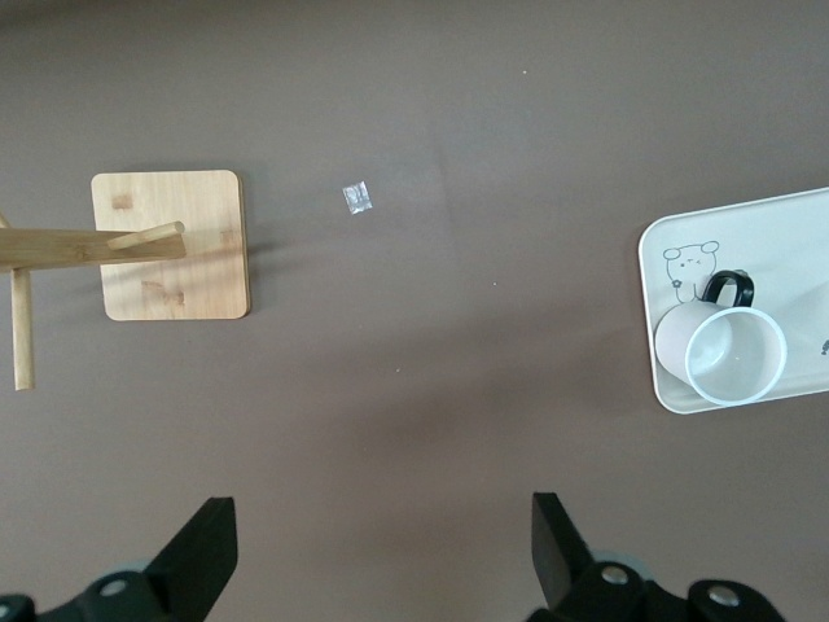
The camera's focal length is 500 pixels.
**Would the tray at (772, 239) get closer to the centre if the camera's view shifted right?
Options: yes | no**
yes

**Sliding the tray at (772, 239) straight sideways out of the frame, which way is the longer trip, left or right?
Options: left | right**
left

